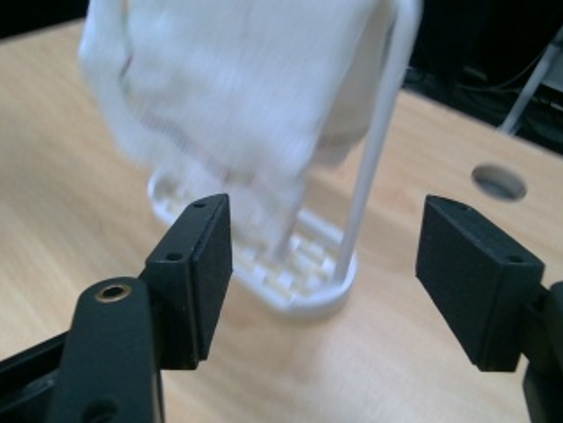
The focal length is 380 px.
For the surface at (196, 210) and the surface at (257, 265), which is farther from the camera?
the surface at (257, 265)
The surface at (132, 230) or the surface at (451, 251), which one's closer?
the surface at (451, 251)
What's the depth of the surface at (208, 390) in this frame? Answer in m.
0.211 meters
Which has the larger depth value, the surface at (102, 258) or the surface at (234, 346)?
the surface at (102, 258)
